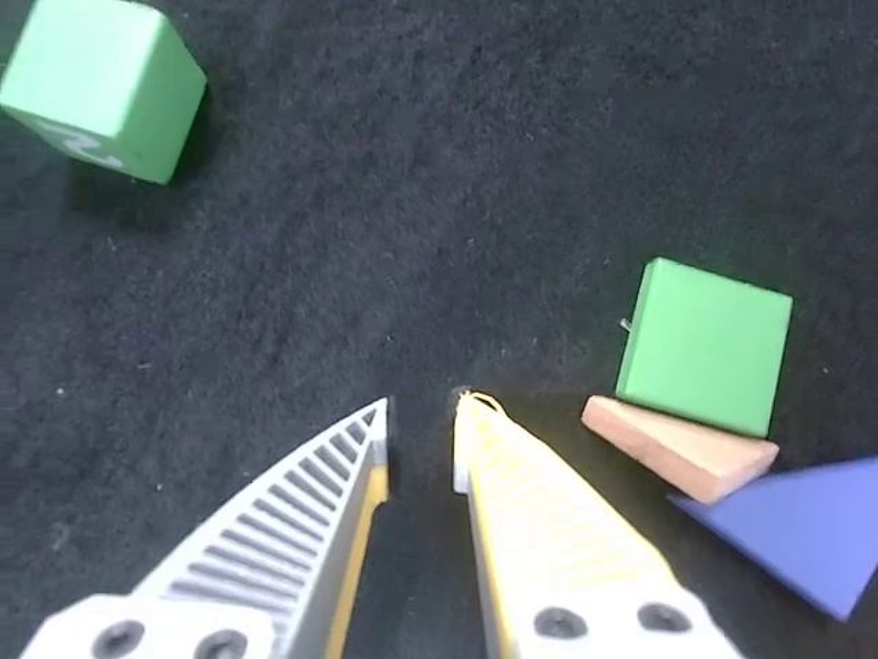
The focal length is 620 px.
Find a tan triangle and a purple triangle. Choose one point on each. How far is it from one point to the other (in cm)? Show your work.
Tan triangle: pixel (683, 451), depth ≈ 13.9 cm
Purple triangle: pixel (805, 529), depth ≈ 14.0 cm
Difference across the image ≈ 3.3 cm
Depth difference = 14.0 - 13.9 = 0.1 cm
Straight-line distance = sqrt(difference across the image^2 + depth difference^2) = sqrt(3.3^2 + 0.1^2) = 3.3 cm
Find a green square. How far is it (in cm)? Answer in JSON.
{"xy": [704, 346], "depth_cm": 14.4}
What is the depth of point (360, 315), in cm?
14.9
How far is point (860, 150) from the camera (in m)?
0.158
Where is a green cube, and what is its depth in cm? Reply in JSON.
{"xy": [103, 89], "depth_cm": 12.5}
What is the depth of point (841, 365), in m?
0.152
